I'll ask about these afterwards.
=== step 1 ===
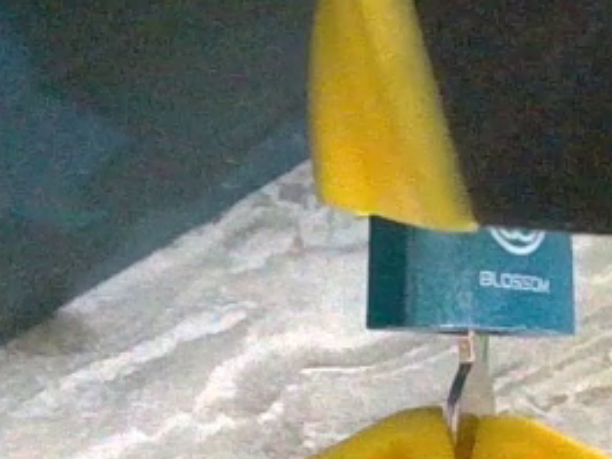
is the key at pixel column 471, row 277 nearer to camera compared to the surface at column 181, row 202 yes
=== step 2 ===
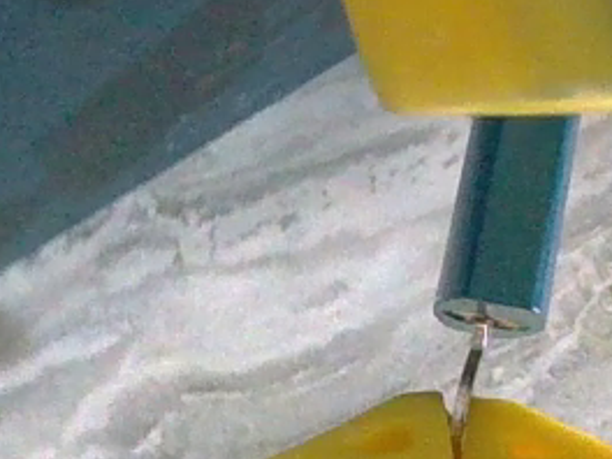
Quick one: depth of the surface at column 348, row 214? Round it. roughly 14 cm
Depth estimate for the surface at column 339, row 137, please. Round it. roughly 14 cm
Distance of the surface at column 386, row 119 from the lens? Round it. roughly 14 cm
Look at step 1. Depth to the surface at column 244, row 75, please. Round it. roughly 10 cm
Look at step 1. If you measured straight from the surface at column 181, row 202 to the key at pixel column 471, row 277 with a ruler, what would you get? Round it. roughly 5 cm
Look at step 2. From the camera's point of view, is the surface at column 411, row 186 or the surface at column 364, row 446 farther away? the surface at column 411, row 186
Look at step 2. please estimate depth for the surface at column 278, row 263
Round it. roughly 13 cm
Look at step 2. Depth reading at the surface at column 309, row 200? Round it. roughly 14 cm
